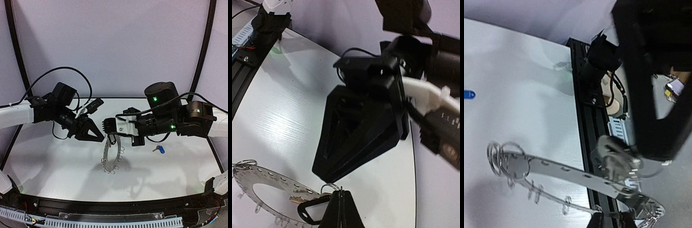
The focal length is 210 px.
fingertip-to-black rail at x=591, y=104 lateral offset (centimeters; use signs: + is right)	-3.9
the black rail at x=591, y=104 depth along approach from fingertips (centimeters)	42.0
